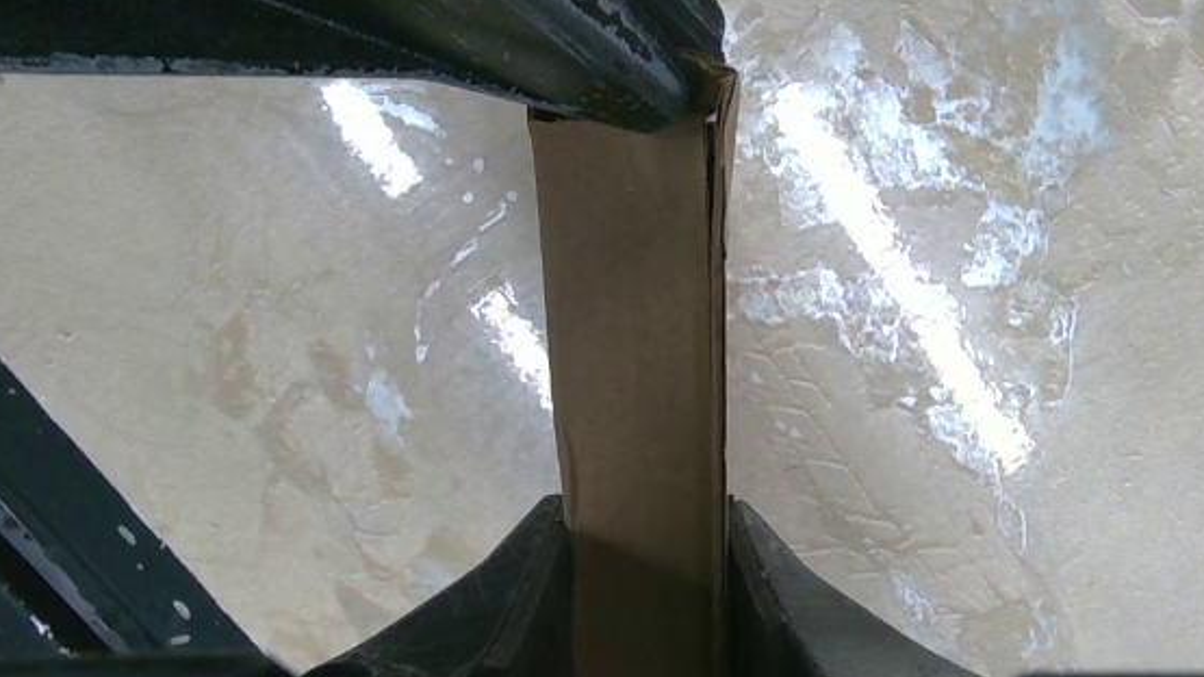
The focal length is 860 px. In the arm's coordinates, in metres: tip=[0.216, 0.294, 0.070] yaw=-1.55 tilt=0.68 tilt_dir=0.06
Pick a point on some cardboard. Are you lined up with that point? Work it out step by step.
Cardboard: pixel (632, 205)
Going straight down, the gripper lands at: (649, 514)
Offset right in the picture ≈ -0.001 m
Offset up in the picture ≈ 0.051 m
Picture right, in the arm's axes = (cos(yaw), sin(yaw)) = (cos(-1.55), sin(-1.55)) = (0.021, -1.000)
Picture up, in the arm's axes = (-sin(yaw), cos(yaw)) = (1.000, 0.021)
Move = offset right × picture right + offset up × picture up = -0.001 × (0.021, -1.000) + 0.051 × (1.000, 0.021) = (0.051, 0.002) m
Target = tip + move = (0.216, 0.294) + (0.051, 0.002) = (0.267, 0.296) m
Length of the move = √(0.051² + 0.002²) = 0.051 m
Lined up (within 0.02 m)? 0.051 ≥ 0.02, so no
